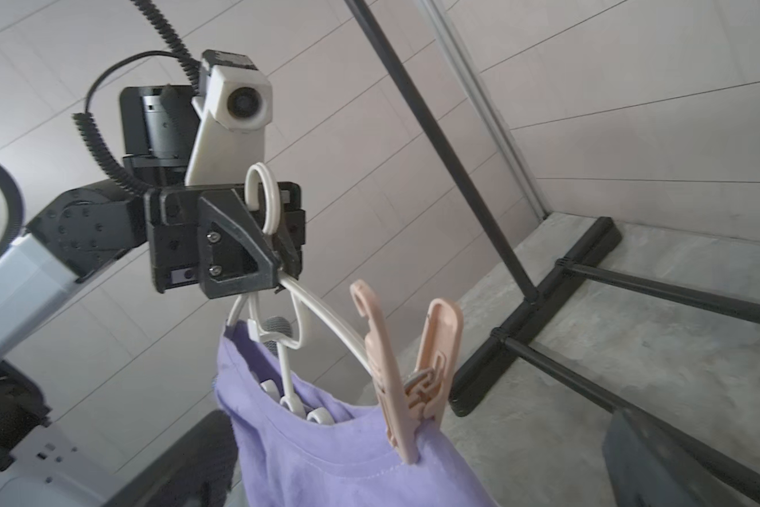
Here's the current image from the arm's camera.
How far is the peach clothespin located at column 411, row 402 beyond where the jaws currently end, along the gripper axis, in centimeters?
The gripper's remaining advance to be level with the peach clothespin located at column 411, row 402 is 3.5 cm.
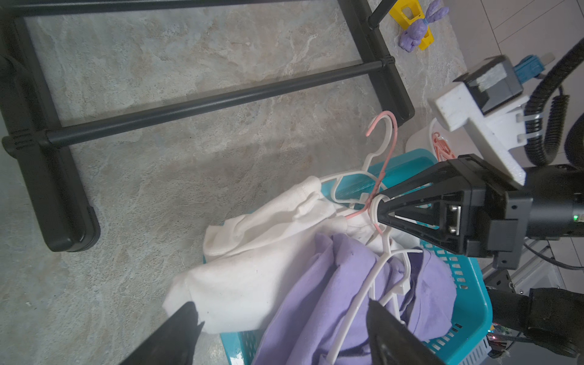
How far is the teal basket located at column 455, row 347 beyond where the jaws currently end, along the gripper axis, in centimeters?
The gripper's remaining advance to be level with the teal basket located at column 455, row 347 is 8.8 cm.
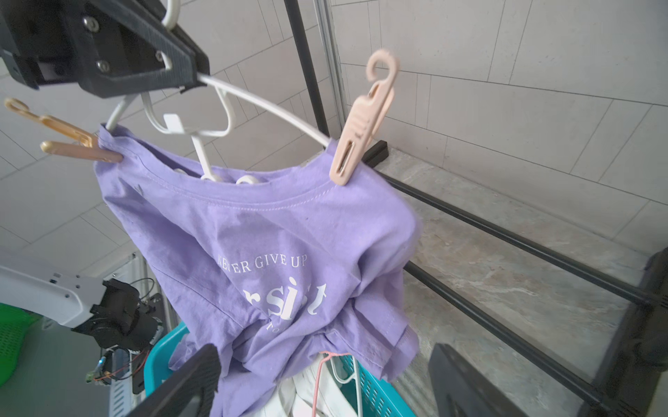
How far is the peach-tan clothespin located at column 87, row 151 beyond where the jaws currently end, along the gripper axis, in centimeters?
The gripper's remaining advance to be level with the peach-tan clothespin located at column 87, row 151 is 14.9 cm.
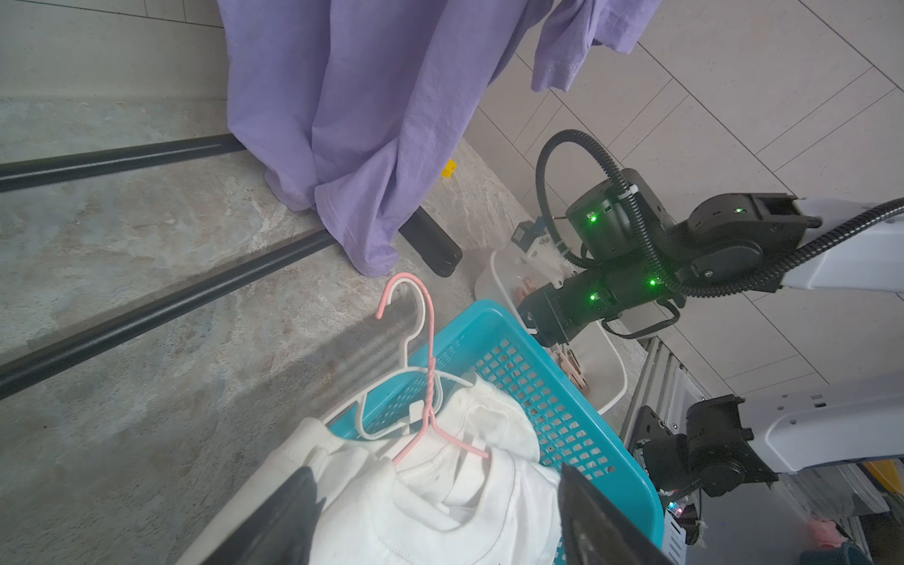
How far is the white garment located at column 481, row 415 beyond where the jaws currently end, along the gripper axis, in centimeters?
The gripper's remaining advance to be level with the white garment located at column 481, row 415 is 16.0 cm.
